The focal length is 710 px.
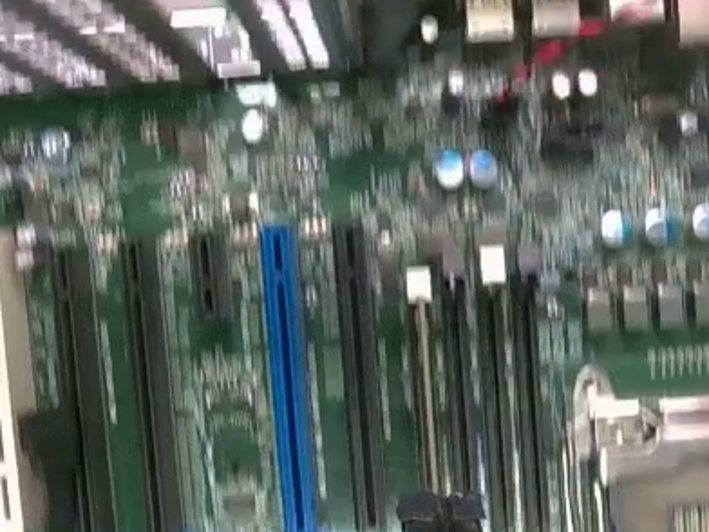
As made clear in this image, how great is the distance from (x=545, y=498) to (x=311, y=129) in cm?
12.8

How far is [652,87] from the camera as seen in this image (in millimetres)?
205

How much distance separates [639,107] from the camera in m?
0.204

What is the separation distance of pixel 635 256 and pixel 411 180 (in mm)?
69

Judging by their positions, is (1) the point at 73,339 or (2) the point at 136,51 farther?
(1) the point at 73,339

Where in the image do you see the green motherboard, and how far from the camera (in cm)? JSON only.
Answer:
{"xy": [189, 223], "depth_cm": 21.4}

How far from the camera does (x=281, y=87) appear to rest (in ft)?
0.698

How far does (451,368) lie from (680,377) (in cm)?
6.8

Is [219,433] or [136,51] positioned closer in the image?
[136,51]

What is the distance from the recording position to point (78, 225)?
0.216 metres

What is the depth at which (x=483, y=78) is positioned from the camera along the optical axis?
0.208 metres

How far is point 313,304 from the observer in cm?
21.1

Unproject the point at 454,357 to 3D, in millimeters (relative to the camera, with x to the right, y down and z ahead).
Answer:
(29, 27, 206)

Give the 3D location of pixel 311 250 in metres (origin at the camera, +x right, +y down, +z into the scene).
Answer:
(-0.012, -0.004, 0.211)

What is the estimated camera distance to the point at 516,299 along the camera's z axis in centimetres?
20.3

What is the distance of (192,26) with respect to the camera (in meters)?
0.168

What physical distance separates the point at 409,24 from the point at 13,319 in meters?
0.141
